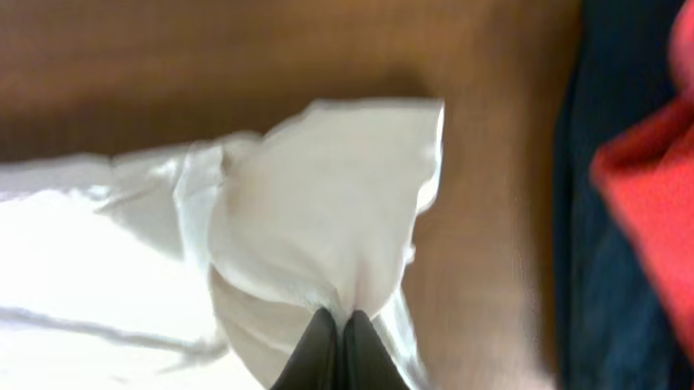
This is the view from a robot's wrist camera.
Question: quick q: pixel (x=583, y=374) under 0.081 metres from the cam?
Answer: no

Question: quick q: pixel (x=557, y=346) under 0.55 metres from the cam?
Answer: yes

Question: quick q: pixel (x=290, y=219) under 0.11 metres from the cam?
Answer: no

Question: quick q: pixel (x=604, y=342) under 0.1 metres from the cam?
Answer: no

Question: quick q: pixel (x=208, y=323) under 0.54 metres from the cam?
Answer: yes

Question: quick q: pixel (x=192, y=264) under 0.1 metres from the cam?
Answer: no

